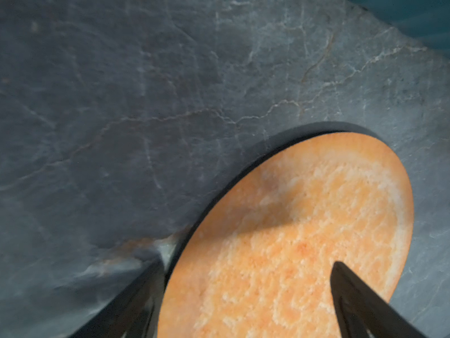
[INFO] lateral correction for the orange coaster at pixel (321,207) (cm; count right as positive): 5.1
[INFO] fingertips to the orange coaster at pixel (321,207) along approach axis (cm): 3.3
